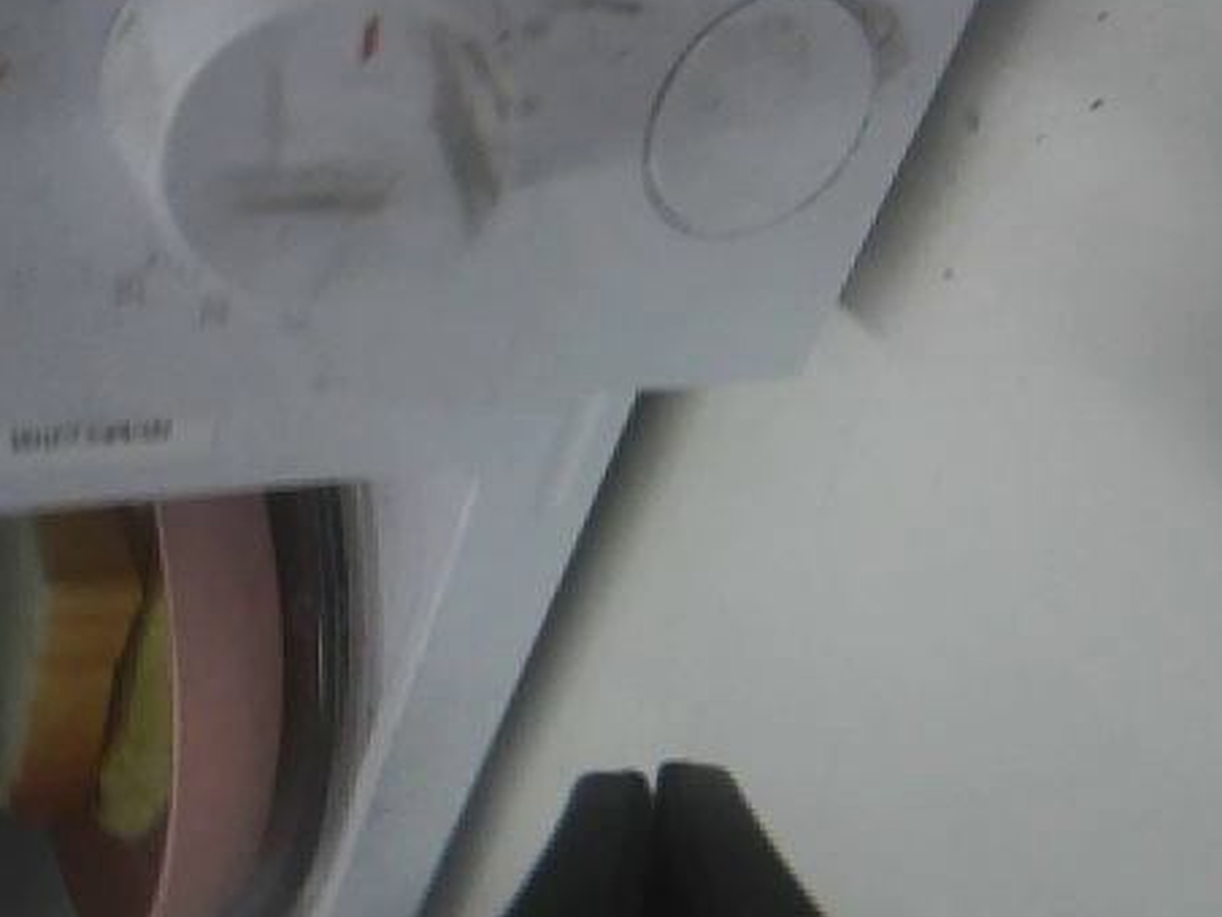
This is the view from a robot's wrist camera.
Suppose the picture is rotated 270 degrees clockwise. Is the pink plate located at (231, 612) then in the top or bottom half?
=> Bottom
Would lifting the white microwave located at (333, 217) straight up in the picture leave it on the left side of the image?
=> Yes
